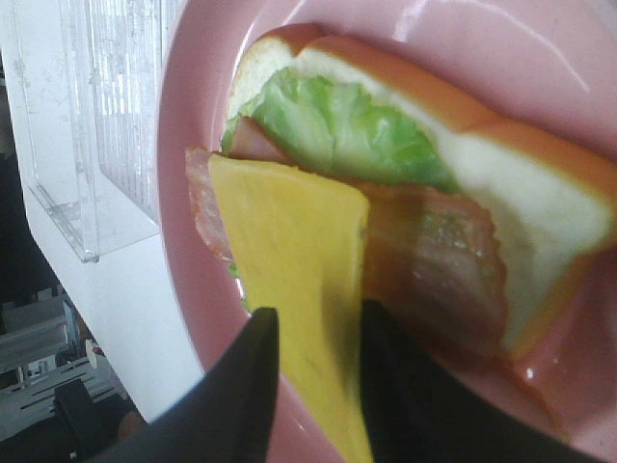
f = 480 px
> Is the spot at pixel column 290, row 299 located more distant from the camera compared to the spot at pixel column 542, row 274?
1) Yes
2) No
1
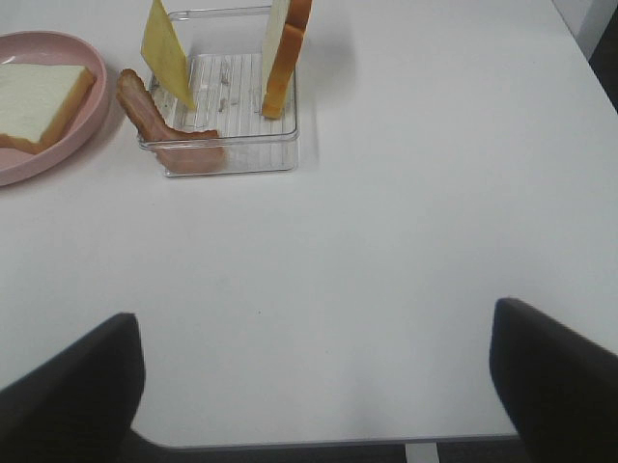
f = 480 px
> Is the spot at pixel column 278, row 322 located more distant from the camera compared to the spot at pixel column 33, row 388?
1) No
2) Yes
2
